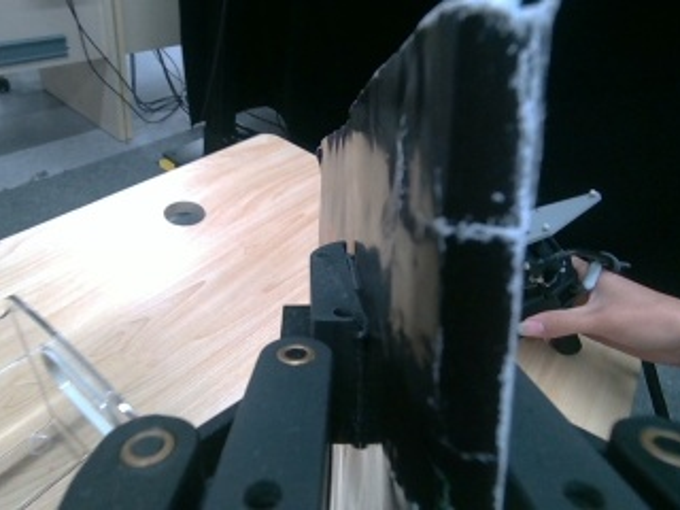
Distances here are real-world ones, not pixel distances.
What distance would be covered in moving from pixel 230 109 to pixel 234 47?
0.690ft

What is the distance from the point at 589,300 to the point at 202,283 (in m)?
0.377

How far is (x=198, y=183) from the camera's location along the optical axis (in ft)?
1.996

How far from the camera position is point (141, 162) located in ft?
5.426

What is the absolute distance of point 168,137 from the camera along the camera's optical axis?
1.828 meters

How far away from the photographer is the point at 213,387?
1.278ft

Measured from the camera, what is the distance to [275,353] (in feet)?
0.244

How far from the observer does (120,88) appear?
1608mm

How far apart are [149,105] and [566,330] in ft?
6.162

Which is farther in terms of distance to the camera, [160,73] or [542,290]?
[160,73]

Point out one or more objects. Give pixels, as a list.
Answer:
- magazine (438, 245)

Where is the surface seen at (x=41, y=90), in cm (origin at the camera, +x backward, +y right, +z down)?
(-189.6, -128.8, -71.1)

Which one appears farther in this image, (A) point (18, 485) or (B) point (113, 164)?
(B) point (113, 164)

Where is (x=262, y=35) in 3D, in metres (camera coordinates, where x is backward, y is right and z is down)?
(-1.581, -0.271, -0.764)

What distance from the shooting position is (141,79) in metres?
1.848

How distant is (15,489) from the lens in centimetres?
30.0

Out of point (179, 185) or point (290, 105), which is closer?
point (179, 185)

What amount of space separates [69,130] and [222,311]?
1.653 m
